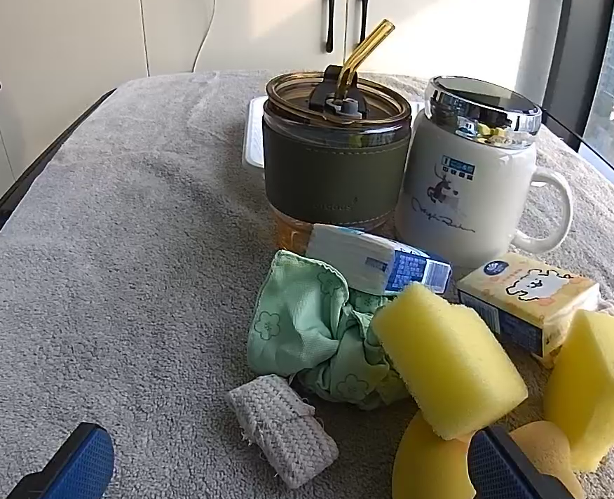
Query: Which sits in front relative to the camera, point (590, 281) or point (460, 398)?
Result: Pretty sure it's point (460, 398).
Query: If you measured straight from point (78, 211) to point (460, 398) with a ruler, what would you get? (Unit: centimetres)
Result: It comes to 33.9 centimeters.
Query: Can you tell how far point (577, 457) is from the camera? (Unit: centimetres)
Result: 15.4 centimeters or so.
